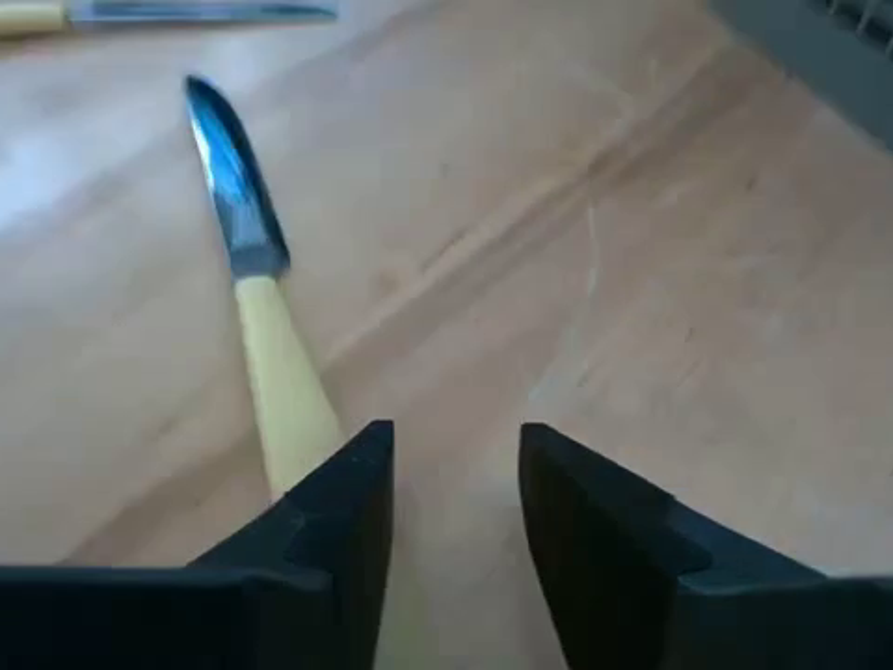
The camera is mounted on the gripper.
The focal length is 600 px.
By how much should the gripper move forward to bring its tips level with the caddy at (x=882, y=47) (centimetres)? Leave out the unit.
9.8
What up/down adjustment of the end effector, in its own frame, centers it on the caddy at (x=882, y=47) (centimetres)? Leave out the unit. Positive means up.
7.7
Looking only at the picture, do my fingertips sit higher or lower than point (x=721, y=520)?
higher
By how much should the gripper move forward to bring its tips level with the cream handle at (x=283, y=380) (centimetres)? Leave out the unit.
2.8
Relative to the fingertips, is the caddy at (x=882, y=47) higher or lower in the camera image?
higher
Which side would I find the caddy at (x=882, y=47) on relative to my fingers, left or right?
right
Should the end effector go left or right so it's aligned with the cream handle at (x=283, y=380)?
left
